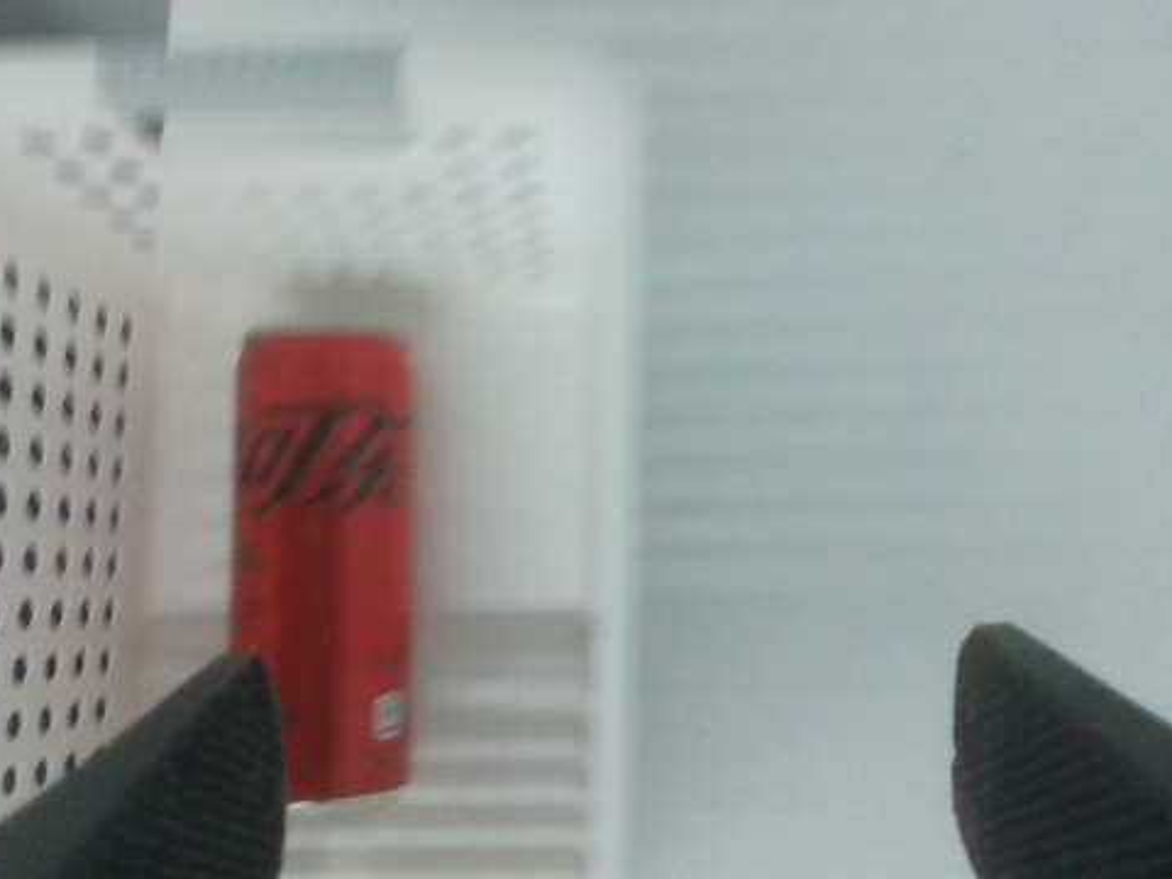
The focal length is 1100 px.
How long is it, the can at x=323, y=575 (millimetres)? No need to be exact. Digits only. 126
Would the can at x=323, y=575 make it through a 20 mm-wide passage? (Y/N) N
Please report the distance between the lens and the can at x=323, y=575. (in millimetres) No need to be exact. Digits only. 300
